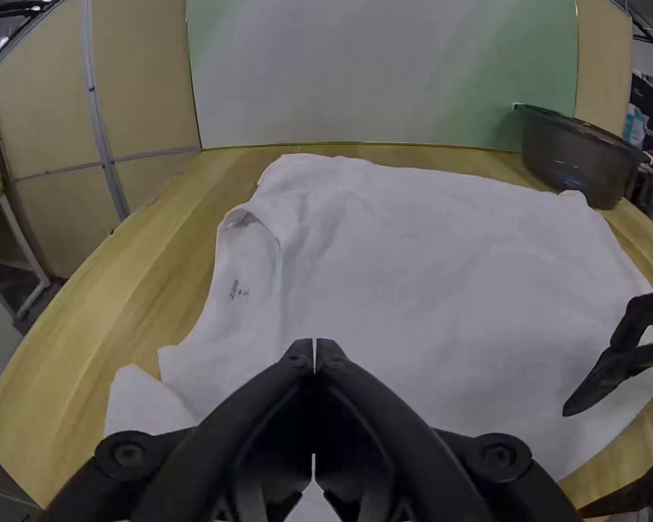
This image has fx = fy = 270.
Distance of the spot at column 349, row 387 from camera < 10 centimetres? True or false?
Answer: True.
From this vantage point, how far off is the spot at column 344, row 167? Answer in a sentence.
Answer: In this image, the depth of the spot at column 344, row 167 is roughly 44.0 centimetres.
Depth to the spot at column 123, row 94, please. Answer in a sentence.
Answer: The spot at column 123, row 94 sits 53.8 centimetres from the camera.
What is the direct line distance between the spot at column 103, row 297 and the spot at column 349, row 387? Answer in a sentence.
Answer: From the spot at column 103, row 297 to the spot at column 349, row 387 it is 31.0 centimetres.
